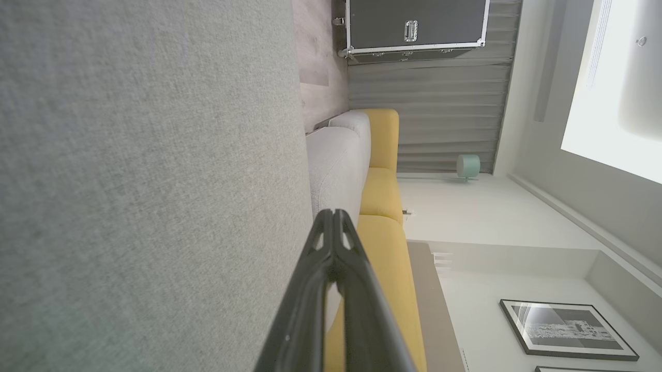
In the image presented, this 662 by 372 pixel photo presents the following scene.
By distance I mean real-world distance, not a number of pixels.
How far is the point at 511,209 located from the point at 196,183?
3.01m

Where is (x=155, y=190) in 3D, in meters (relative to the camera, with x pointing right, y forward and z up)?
(-0.083, 0.118, 0.003)

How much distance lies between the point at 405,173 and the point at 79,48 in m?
3.85

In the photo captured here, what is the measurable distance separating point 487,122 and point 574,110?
102.8 cm

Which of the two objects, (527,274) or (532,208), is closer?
(527,274)

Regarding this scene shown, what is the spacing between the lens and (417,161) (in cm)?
369.6

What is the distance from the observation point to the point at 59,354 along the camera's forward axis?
8.2 centimetres

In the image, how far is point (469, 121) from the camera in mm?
3360

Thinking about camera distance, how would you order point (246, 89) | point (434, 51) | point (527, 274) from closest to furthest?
point (246, 89) < point (527, 274) < point (434, 51)

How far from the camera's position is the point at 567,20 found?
248.5 centimetres

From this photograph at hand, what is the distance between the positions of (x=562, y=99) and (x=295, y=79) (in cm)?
347.6

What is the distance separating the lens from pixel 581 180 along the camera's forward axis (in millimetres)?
2296

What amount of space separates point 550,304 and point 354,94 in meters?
3.05

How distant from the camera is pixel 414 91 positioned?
10.942 ft

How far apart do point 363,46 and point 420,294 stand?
2.09 metres

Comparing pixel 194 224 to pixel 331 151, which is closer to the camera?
pixel 194 224

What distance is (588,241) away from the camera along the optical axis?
190.8 cm

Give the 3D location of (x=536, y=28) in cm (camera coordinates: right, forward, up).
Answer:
(240.2, 280.0, 196.9)

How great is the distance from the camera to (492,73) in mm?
3104

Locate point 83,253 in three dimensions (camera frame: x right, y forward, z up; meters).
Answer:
(-0.092, 0.090, -0.021)

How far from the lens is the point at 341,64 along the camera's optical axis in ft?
9.21

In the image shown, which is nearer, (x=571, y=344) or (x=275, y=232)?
(x=275, y=232)

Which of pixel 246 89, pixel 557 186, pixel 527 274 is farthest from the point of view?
pixel 557 186
